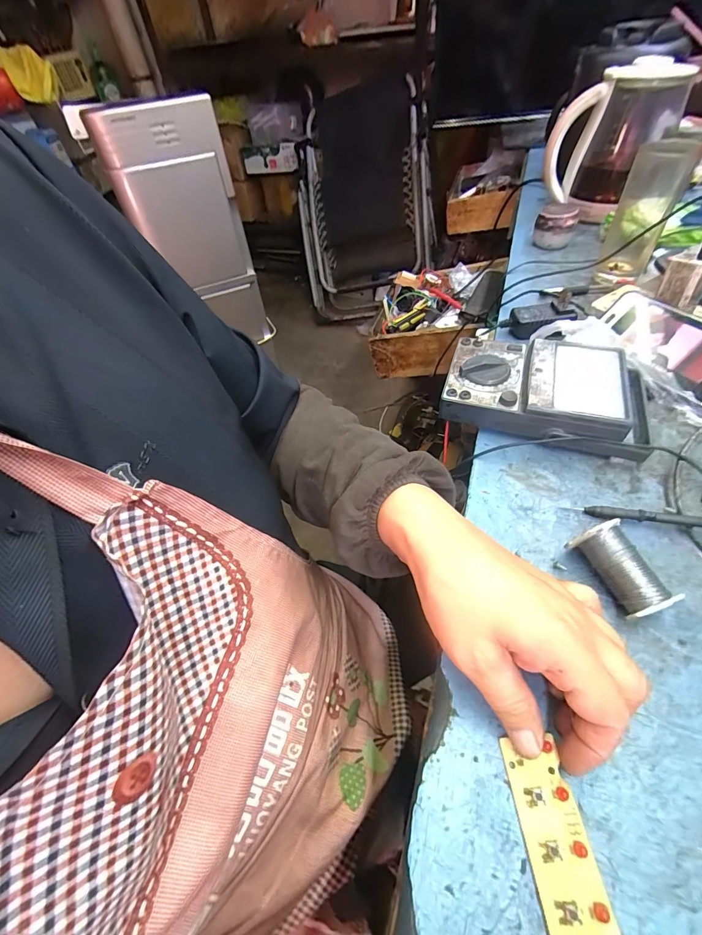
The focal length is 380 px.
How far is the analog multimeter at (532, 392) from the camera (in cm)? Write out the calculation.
Endpoints: (447, 374), (646, 409)
Real size ≈ 20.6 cm
Size in pixels = √((646 − 447)² + (409 − 374)²) = 202 px
Distance = focal length × real size ÷ size in pixels = 380 × 20.6 ÷ 202 = 38.8 cm
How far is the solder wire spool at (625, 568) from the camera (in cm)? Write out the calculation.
Endpoints: (589, 529), (660, 611)
Real size ≈ 7.7 cm
Size in pixels = √((660 − 589)² + (611 − 529)²) = 108 px
Distance = focal length × real size ÷ size in pixels = 380 × 7.7 ÷ 108 = 27.1 cm
